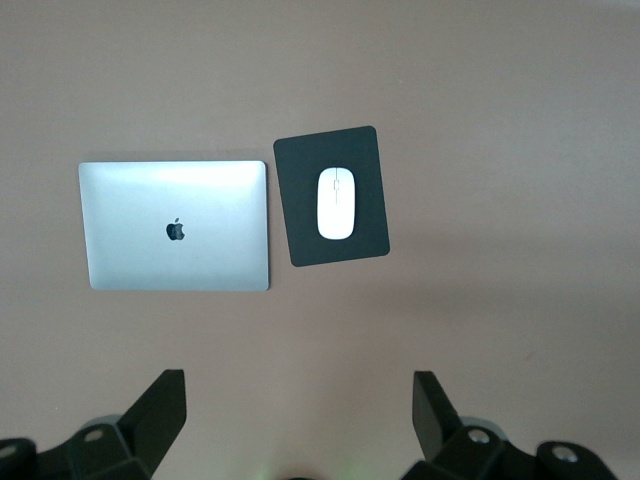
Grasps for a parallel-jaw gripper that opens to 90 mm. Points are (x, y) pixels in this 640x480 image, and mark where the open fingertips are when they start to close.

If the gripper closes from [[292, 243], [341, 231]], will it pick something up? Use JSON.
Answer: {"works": false, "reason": "finger_hits_object"}

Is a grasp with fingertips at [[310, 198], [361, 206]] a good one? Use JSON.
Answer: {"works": true}

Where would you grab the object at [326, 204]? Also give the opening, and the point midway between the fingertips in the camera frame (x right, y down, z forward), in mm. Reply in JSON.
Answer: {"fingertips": [[311, 203], [359, 203]], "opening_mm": 77, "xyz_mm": [20, -65, 621]}

